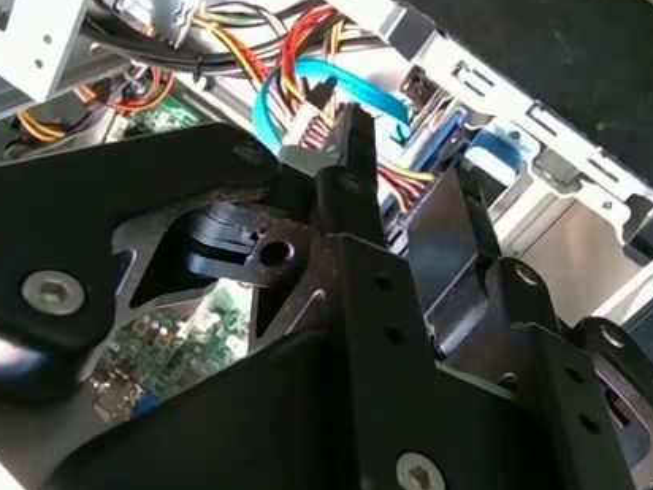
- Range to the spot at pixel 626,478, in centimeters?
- 7.9 cm
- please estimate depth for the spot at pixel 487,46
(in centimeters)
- 16.1 cm
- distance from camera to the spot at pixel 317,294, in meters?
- 0.095 m
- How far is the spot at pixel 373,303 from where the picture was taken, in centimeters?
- 8.7 cm
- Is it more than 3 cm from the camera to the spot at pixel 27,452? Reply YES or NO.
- YES
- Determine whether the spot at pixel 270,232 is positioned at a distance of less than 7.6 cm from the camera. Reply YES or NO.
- NO
